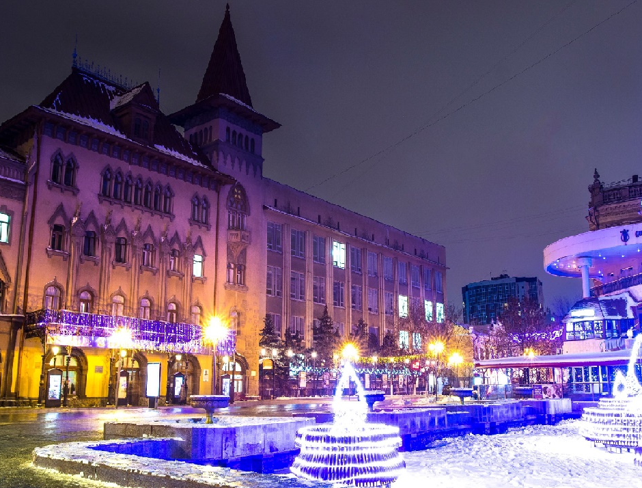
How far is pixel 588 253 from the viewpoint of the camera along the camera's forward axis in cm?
5904

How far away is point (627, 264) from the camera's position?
2424 inches

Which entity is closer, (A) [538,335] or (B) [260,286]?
(B) [260,286]

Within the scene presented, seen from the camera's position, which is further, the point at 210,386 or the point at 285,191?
the point at 285,191

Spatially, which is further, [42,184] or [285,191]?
[285,191]

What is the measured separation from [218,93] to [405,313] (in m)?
34.6

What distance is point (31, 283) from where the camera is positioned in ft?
115

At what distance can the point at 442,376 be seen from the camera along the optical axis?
7095 cm

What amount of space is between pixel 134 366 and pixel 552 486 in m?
31.2

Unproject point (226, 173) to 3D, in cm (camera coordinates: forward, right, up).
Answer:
(5019, -737, 551)

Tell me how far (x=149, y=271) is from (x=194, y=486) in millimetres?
37529

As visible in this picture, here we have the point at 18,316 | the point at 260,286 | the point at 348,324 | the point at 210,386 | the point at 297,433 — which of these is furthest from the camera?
the point at 348,324

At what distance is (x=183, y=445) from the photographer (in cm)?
1221

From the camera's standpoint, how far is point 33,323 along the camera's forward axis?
33354mm

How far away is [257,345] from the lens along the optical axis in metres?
50.1

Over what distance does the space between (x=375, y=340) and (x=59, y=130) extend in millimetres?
37090

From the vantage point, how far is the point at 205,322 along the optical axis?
45.4m

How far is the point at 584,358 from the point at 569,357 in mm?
1747

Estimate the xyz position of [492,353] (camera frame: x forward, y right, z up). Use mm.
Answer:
(78808, 20889, -13250)

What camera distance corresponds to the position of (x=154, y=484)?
260 inches

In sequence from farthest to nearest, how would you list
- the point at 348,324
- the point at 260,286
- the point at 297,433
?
the point at 348,324
the point at 260,286
the point at 297,433

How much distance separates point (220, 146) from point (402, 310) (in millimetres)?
31724

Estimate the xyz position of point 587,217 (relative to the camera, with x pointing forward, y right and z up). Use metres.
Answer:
(79.23, 32.54, 3.22)
